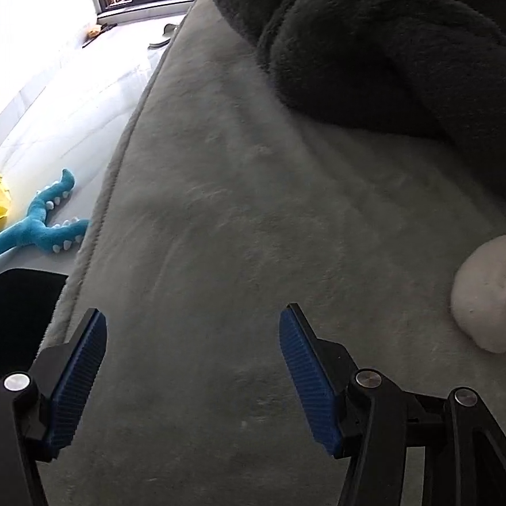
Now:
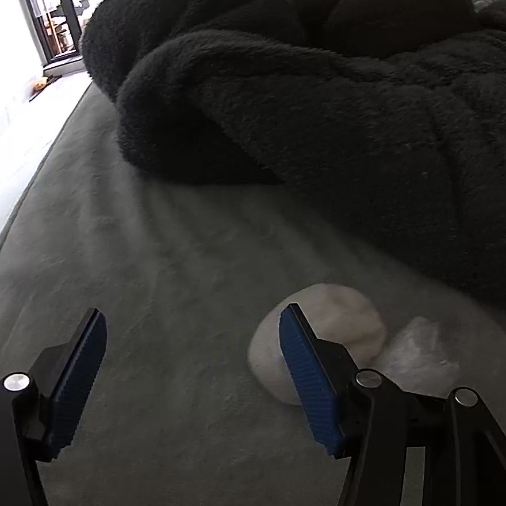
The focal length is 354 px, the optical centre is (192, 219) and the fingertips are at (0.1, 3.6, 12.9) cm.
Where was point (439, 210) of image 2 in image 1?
out of view
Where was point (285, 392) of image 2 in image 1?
[493, 341]
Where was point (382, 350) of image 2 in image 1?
out of view
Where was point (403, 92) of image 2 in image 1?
out of view
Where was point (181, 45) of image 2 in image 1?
out of view
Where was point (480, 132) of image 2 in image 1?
out of view
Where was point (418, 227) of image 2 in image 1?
out of view
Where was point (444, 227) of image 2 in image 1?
out of view
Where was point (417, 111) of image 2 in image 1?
out of view
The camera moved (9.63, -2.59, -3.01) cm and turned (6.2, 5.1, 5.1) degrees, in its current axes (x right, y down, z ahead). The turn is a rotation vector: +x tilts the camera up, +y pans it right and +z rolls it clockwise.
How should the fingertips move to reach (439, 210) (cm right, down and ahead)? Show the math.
Match in image 1: out of view, so can't triangulate
Depth ≈ 18.2 cm
Right of the camera ≈ 15.4 cm
Down from the camera ≈ -0.5 cm
From the fingertips = (right, down, depth) - fingertips = (15.4, -0.5, 18.2) - (0.1, 3.6, 12.9) = (15.3, -4.1, 5.3) cm
Would closing now pinch that exact spot? no
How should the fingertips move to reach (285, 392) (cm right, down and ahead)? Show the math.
Match in image 1: (493, 341)
Lens distortion: too large to triangulate
Depth ≈ 15.5 cm
Right of the camera ≈ 4.6 cm
Down from the camera ≈ 8.5 cm
From the fingertips = (right, down, depth) - fingertips = (4.6, 8.5, 15.5) - (0.1, 3.6, 12.9) = (4.5, 4.9, 2.6) cm
Would closing now pinch that exact spot? no
